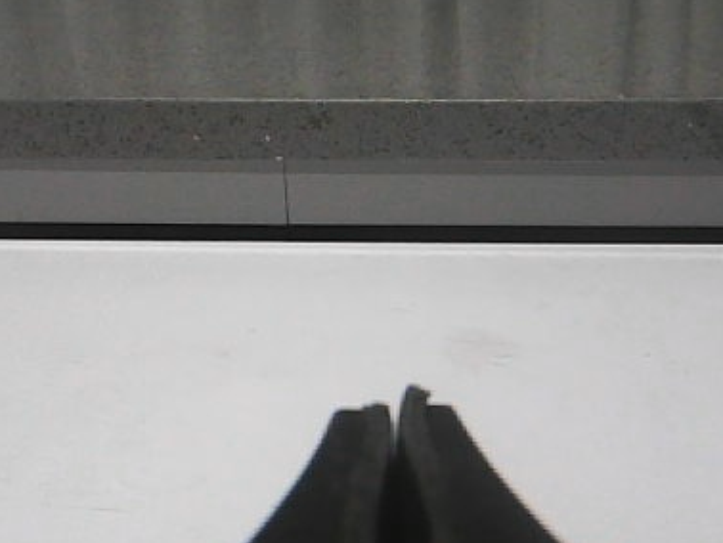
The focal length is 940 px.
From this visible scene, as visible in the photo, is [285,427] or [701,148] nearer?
[285,427]

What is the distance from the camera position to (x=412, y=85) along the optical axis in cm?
58.6

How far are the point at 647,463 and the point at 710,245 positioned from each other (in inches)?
9.54

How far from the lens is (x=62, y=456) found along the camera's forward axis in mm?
413

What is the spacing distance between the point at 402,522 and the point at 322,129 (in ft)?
1.539

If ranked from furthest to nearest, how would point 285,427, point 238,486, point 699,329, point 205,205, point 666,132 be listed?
1. point 205,205
2. point 666,132
3. point 699,329
4. point 285,427
5. point 238,486

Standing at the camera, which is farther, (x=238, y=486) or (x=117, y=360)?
(x=117, y=360)

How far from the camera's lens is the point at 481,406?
0.440 metres

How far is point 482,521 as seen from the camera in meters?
0.090

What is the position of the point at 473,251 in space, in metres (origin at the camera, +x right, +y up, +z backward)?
(0.070, 0.013, -0.587)

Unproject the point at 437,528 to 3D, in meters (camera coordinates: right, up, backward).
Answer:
(0.007, -0.024, -0.089)

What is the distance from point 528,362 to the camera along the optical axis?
0.472 metres

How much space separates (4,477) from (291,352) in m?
0.147

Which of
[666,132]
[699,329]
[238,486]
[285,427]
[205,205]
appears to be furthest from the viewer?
[205,205]

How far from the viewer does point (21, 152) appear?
587mm

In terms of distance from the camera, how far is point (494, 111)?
1.816 feet

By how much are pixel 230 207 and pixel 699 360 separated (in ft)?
0.975

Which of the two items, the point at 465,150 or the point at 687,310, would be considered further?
the point at 465,150

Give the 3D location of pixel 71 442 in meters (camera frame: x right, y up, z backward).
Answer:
(-0.127, -0.075, -0.422)

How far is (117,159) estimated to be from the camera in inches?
23.11

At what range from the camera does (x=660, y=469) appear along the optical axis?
39.4 centimetres

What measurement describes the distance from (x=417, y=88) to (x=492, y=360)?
19.1cm

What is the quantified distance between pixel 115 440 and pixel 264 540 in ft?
1.154
